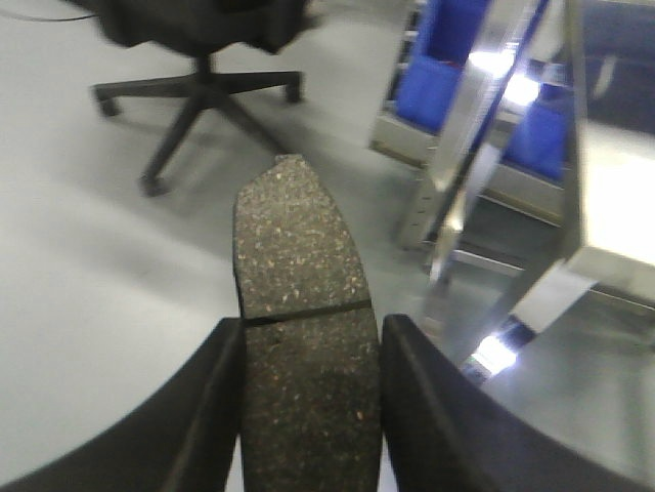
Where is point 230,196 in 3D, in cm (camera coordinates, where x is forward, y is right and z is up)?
(132.5, -22.1, 7.1)

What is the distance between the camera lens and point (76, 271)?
115.0 cm

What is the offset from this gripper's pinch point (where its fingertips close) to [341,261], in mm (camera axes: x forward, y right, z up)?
(8, 6, 20)

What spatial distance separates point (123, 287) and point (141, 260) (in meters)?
0.077

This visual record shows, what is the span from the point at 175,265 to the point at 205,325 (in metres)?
0.171

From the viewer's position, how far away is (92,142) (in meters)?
1.385

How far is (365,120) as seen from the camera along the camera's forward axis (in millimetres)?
1520

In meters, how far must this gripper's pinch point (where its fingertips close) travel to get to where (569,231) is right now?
0.347

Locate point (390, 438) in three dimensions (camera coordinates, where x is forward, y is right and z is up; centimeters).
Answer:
(10.3, 1.5, -4.4)

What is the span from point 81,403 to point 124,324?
0.173 meters

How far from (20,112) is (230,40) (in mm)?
768

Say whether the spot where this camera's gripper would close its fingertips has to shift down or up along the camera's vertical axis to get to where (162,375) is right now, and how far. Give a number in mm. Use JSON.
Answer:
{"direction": "down", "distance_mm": 280}

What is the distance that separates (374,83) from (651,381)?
109.8cm

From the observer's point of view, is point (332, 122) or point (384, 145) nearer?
point (384, 145)

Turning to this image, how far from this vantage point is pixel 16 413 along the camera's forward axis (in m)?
0.956

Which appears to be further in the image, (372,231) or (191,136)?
(191,136)

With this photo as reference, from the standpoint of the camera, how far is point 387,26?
71.07 inches

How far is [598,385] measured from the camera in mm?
1146

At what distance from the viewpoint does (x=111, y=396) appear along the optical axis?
3.270 feet

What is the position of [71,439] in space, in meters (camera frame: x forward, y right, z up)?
(0.941, -0.451, -0.399)

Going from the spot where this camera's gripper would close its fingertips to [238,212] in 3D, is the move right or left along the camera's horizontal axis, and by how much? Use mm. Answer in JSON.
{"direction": "left", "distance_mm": 21}

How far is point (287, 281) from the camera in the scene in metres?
0.125

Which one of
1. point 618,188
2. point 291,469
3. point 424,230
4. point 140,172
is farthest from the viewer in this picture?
point 140,172

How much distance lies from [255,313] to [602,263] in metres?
0.343

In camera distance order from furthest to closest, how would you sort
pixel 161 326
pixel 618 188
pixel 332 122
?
1. pixel 332 122
2. pixel 161 326
3. pixel 618 188

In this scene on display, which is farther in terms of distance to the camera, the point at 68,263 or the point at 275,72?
the point at 275,72

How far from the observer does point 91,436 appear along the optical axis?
0.954 metres
